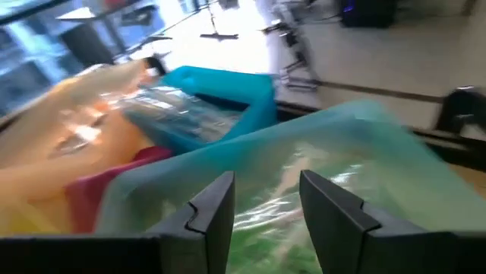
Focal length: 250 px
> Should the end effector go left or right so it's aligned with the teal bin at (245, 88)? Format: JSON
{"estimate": "left"}
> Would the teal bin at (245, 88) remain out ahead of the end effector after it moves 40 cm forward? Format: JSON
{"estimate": false}
